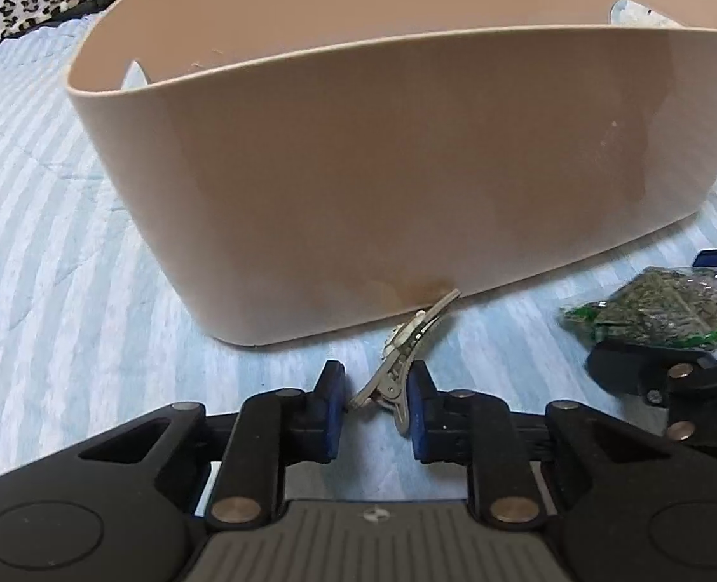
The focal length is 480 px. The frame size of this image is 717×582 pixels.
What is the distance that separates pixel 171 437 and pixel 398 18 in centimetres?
28.0

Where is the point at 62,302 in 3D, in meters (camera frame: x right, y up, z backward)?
(-0.140, -0.008, -0.193)

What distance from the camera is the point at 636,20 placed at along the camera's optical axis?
0.224 m

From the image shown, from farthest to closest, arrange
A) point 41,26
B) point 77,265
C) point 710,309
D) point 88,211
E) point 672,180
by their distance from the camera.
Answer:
point 41,26 > point 88,211 > point 77,265 > point 672,180 > point 710,309

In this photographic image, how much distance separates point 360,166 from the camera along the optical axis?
0.368 ft

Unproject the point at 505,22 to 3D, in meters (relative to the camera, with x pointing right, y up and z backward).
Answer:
(0.103, 0.188, -0.283)

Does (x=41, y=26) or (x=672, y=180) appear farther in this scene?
(x=41, y=26)

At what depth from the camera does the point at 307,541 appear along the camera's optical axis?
5.7cm

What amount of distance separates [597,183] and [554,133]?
0.037m

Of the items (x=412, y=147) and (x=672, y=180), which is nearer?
(x=412, y=147)

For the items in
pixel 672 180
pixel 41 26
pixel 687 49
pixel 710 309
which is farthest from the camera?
pixel 41 26

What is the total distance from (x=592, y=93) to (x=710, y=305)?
88mm

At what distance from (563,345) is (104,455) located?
0.161 metres

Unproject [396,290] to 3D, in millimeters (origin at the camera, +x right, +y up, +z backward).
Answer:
(13, 0, -162)

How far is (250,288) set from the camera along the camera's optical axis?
0.141 m

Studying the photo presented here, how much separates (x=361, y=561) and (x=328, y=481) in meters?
0.097

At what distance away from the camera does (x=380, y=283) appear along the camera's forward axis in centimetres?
15.5

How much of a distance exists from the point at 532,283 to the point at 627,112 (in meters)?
0.088

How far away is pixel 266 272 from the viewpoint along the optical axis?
136 millimetres

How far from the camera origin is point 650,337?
0.449ft

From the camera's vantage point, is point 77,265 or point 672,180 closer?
point 672,180

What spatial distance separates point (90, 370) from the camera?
0.560ft

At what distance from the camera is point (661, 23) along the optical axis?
0.206 meters
